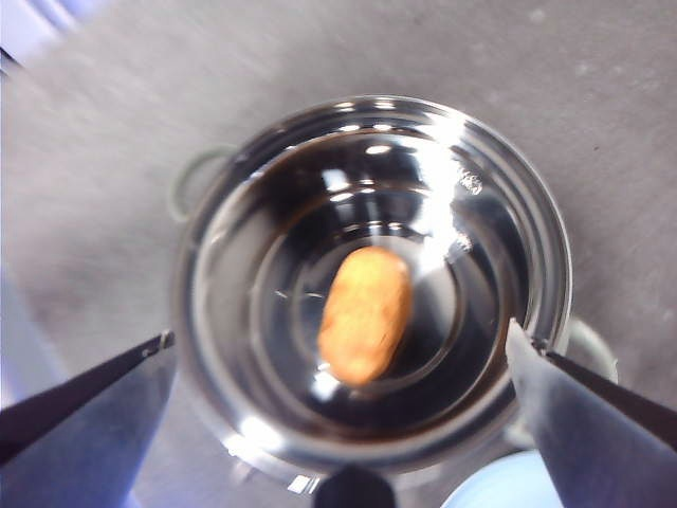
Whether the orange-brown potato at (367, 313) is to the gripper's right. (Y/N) Y.
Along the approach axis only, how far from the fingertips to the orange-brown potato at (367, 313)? 155mm forward.
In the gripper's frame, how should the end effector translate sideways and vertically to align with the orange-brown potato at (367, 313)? 14mm right, 75mm down.
